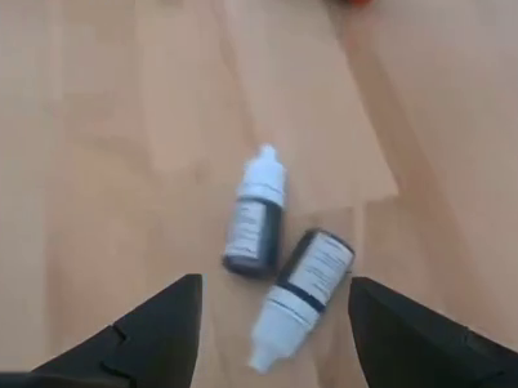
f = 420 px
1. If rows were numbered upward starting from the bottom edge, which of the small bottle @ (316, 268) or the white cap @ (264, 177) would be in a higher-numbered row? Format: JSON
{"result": "the white cap"}
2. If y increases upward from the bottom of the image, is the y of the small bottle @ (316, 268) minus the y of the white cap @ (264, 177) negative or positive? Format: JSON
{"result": "negative"}
